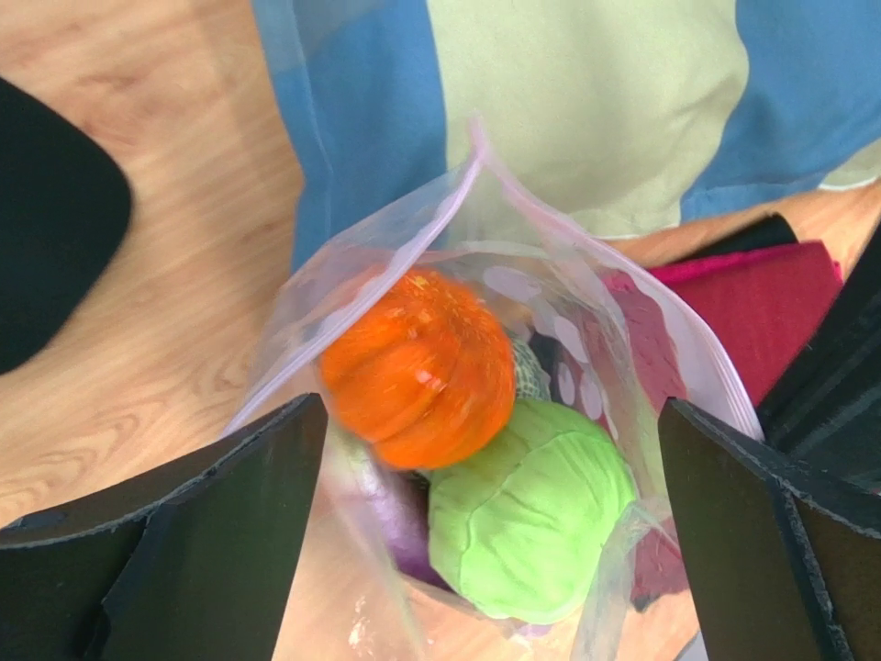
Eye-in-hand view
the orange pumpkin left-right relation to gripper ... left
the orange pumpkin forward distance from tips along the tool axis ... 40 mm
